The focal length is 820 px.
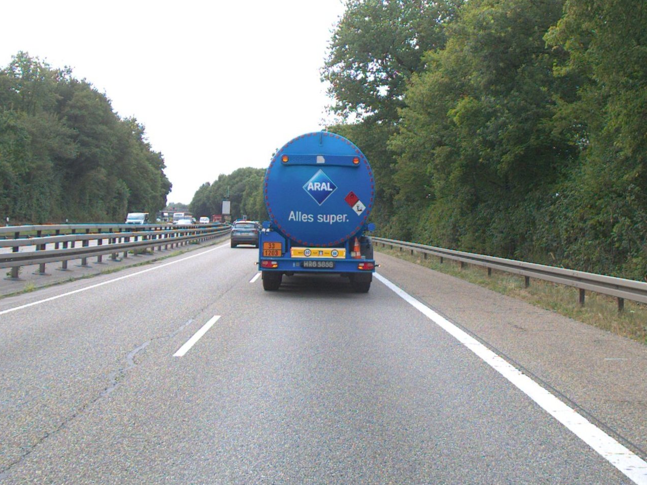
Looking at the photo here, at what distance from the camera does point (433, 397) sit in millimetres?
7143

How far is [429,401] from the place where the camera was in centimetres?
699

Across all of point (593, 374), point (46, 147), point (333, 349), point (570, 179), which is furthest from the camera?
point (46, 147)

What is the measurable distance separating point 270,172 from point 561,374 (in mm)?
9475

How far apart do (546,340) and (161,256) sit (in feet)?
98.2

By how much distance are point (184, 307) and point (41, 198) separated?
67.2 meters

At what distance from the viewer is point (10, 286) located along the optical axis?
1873cm

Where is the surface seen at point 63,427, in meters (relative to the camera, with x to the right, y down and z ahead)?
(-1.90, 1.28, 6.03)

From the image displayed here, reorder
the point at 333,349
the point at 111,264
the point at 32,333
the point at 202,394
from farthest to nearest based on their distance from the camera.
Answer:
the point at 111,264
the point at 32,333
the point at 333,349
the point at 202,394

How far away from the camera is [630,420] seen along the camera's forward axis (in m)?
6.34

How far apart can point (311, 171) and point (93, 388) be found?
31.6 feet

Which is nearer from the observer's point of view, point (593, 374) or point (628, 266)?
point (593, 374)

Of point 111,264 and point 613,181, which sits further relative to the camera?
point 111,264

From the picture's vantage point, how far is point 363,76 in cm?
5492

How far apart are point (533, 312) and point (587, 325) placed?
2180 mm

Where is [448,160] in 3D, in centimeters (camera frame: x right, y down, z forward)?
(513, -323, 3332)

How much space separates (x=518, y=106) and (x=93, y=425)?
23.8 metres

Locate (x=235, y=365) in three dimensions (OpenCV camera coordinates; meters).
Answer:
(-0.93, 1.24, 8.70)

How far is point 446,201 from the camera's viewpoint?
4761 centimetres

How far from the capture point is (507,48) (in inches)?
1146

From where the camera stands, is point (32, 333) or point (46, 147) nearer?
point (32, 333)

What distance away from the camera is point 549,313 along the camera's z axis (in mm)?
14942

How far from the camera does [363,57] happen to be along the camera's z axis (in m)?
57.2
